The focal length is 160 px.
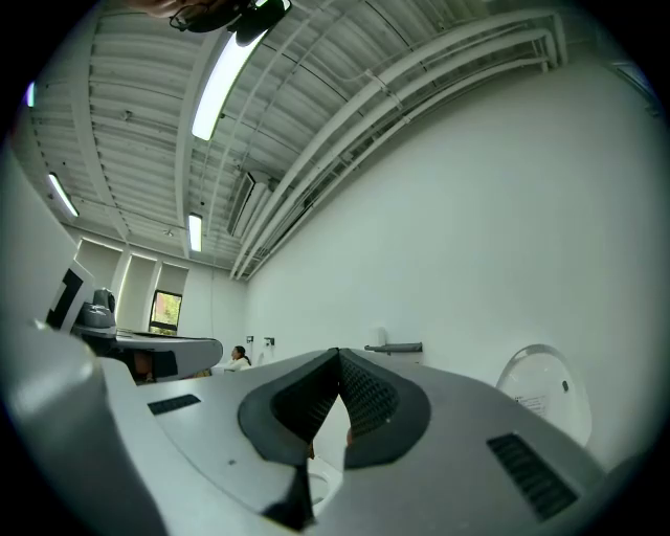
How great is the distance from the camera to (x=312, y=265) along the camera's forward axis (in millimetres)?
1785

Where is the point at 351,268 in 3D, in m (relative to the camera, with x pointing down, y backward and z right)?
(0.005, -1.316, 0.117)

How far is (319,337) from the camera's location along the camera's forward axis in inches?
55.53

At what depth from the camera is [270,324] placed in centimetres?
238.4

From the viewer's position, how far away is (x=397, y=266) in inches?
39.37

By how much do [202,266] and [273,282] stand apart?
9.663 ft

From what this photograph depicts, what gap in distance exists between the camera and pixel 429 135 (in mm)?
978

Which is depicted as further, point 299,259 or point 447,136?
point 299,259

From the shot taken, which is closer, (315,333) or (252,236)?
(315,333)

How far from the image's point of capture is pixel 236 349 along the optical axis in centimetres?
272.5

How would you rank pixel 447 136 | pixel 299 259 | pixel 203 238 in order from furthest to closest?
pixel 203 238
pixel 299 259
pixel 447 136

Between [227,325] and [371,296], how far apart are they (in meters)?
4.307

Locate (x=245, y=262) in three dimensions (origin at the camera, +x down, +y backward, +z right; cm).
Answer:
(-12.8, -325.5, -205.0)

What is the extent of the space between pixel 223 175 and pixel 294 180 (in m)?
1.066

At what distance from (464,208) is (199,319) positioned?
5309 mm

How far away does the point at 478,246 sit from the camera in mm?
657

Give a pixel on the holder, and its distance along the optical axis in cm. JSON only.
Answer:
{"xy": [395, 349], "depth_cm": 79.6}

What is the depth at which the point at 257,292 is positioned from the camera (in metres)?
3.342
